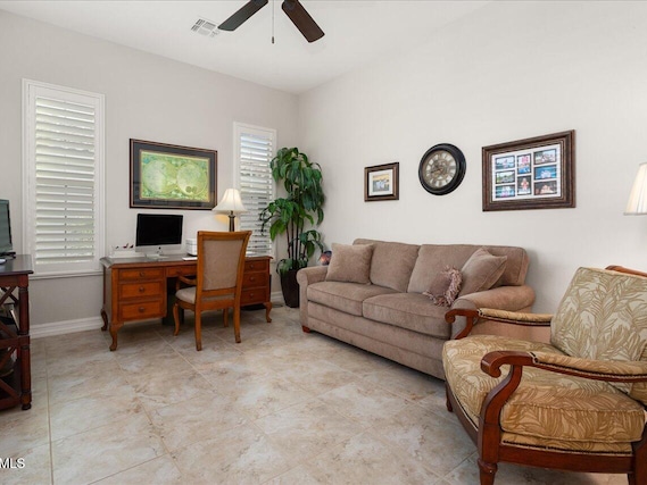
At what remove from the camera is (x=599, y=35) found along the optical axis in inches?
104

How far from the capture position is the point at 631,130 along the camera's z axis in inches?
99.1

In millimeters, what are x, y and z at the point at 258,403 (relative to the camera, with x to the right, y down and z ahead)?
(-416, 1029, 2261)

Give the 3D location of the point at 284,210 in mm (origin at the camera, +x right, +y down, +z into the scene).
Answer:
(-520, -423, 4732)

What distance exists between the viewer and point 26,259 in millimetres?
2674

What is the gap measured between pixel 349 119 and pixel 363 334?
279cm

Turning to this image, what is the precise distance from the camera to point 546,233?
2.93 meters

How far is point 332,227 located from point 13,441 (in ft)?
12.2

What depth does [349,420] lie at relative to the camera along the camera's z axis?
210cm

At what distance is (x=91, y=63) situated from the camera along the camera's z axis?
142 inches

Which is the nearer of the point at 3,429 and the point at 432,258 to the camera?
the point at 3,429

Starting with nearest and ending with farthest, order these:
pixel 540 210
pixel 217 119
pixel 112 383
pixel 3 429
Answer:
1. pixel 3 429
2. pixel 112 383
3. pixel 540 210
4. pixel 217 119

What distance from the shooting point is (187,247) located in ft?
13.4

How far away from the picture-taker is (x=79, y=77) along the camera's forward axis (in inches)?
139

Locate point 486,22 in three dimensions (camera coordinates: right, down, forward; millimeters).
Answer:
(1437, -1957, 3239)

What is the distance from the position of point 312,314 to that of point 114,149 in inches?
108

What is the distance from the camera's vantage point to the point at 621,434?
1429 mm

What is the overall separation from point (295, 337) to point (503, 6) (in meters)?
3.53

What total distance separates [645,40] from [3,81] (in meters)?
5.10

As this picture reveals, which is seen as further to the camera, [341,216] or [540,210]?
[341,216]

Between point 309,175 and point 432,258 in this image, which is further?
point 309,175

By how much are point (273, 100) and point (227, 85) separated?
0.71 meters

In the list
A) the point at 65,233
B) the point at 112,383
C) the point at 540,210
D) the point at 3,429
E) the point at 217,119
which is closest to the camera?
the point at 3,429
